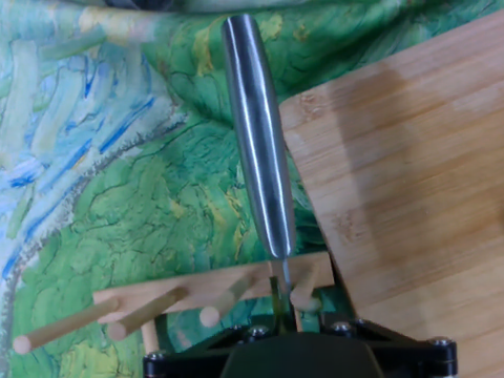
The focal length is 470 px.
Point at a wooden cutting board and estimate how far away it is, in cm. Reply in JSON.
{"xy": [443, 134], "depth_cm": 29.2}
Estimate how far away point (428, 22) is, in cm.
30.3
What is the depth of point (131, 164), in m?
0.320
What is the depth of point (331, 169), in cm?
29.7
